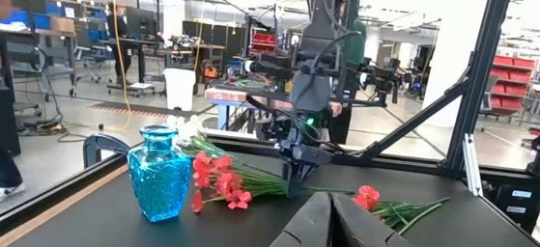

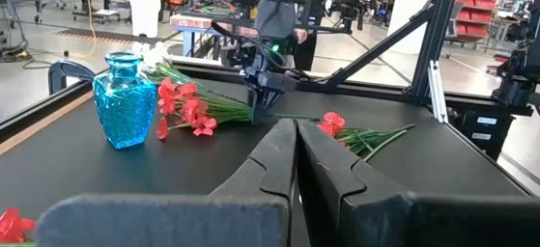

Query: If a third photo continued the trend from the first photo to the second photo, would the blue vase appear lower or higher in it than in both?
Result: higher
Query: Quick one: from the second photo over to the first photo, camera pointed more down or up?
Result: up
